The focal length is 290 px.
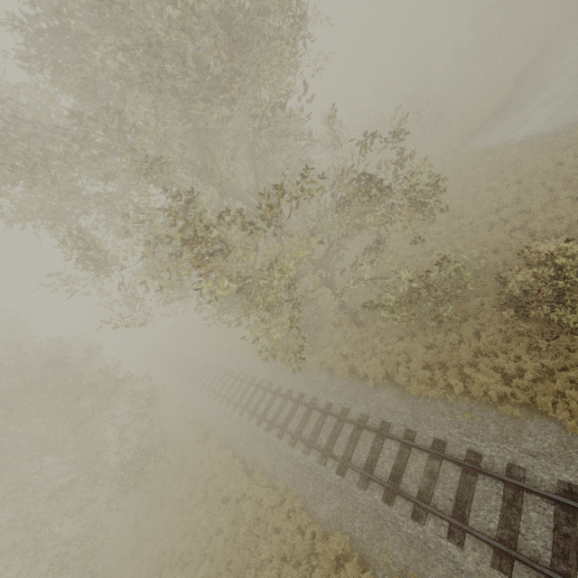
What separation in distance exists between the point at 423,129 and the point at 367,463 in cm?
3098

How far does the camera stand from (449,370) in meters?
11.7

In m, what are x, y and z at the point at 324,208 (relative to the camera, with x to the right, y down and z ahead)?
(1.58, -3.58, 12.80)

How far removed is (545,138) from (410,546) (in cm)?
2205

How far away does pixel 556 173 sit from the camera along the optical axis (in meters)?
15.1

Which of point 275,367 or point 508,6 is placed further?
point 508,6

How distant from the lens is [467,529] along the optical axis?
754cm

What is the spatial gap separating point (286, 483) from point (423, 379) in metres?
7.34

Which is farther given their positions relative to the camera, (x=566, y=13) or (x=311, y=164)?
(x=566, y=13)

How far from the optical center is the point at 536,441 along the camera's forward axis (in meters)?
8.16

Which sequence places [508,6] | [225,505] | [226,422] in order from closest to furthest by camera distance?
1. [225,505]
2. [226,422]
3. [508,6]

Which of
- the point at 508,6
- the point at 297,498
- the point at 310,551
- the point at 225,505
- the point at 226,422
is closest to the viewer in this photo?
the point at 310,551

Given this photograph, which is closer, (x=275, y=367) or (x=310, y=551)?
(x=310, y=551)

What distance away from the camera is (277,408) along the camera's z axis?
15.8 metres

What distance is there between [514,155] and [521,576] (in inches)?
838

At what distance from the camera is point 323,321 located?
19422mm

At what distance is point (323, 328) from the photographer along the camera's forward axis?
19094 millimetres

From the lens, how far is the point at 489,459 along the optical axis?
844 cm

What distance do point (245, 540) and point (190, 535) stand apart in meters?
4.39

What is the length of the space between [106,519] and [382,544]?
2096 centimetres

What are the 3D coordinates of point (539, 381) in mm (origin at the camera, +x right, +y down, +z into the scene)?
(7784, 2875, 8977)
